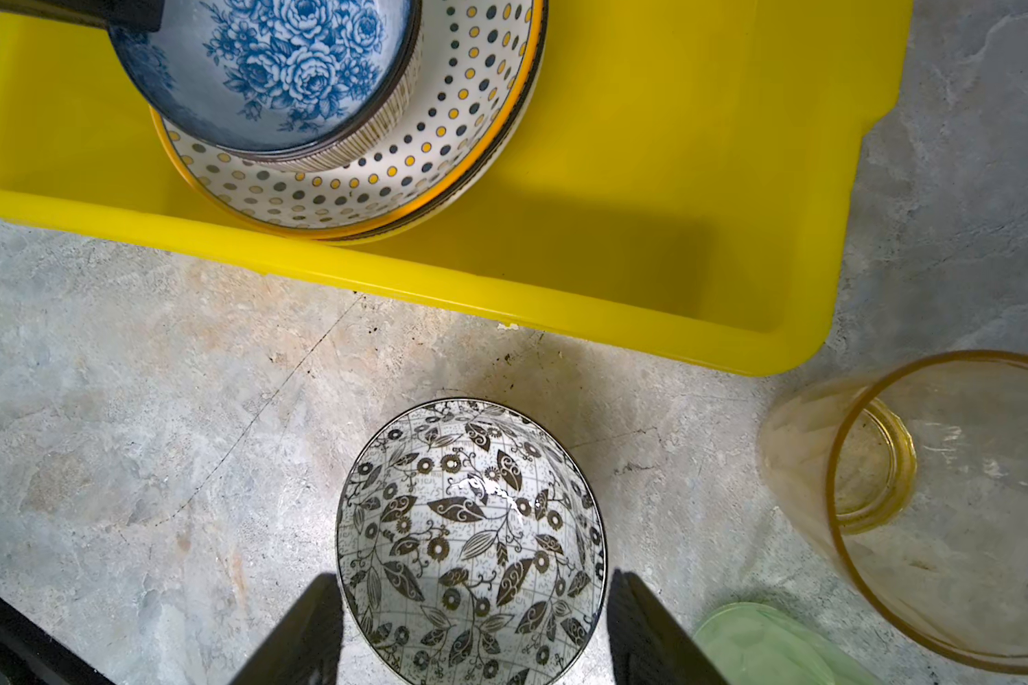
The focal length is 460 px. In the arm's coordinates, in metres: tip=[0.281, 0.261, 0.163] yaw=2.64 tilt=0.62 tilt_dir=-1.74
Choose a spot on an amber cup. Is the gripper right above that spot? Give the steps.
Amber cup: at (971, 513)
Spot straight below the gripper: (532, 476)
Error right in the picture ≈ 0.188 m
Error up in the picture ≈ -0.010 m
Picture right, in the arm's axes = (cos(yaw), sin(yaw)) = (cos(2.64), sin(2.64)) = (-0.877, 0.481)
Picture up, in the arm's axes = (-sin(yaw), cos(yaw)) = (-0.481, -0.877)
Move = error right × picture right + error up × picture up = 0.188 × (-0.877, 0.481) + (-0.010) × (-0.481, -0.877) = (-0.160, 0.099) m
Target = tip + move = (0.281, 0.261) + (-0.160, 0.099) = (0.121, 0.360) m
Length of the move = √((-0.160)² + 0.099²) = 0.188 m
Lined up (within 0.02 m)? 0.188 ≥ 0.02, so no
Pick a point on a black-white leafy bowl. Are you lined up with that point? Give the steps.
Black-white leafy bowl: at (469, 542)
Spot straight below the gripper: (532, 476)
Error right in the picture ≈ -0.035 m
Error up in the picture ≈ -0.034 m
Picture right, in the arm's axes = (cos(yaw), sin(yaw)) = (cos(2.64), sin(2.64)) = (-0.877, 0.481)
Picture up, in the arm's axes = (-sin(yaw), cos(yaw)) = (-0.481, -0.877)
Move = error right × picture right + error up × picture up = -0.035 × (-0.877, 0.481) + (-0.034) × (-0.481, -0.877) = (0.047, 0.013) m
Target = tip + move = (0.281, 0.261) + (0.047, 0.013) = (0.328, 0.274) m
Length of the move = √(0.047² + 0.013²) = 0.049 m
Lined up (within 0.02 m)? 0.049 ≥ 0.02, so no
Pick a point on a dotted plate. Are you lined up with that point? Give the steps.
Dotted plate: at (438, 143)
Spot straight below the gripper: (532, 476)
Error right in the picture ≈ -0.044 m
Error up in the picture ≈ 0.157 m
Picture right, in the arm's axes = (cos(yaw), sin(yaw)) = (cos(2.64), sin(2.64)) = (-0.877, 0.481)
Picture up, in the arm's axes = (-sin(yaw), cos(yaw)) = (-0.481, -0.877)
Move = error right × picture right + error up × picture up = -0.044 × (-0.877, 0.481) + 0.157 × (-0.481, -0.877) = (-0.037, -0.159) m
Target = tip + move = (0.281, 0.261) + (-0.037, -0.159) = (0.244, 0.102) m
Length of the move = √((-0.037)² + (-0.159)²) = 0.163 m
Lined up (within 0.02 m)? 0.163 ≥ 0.02, so no
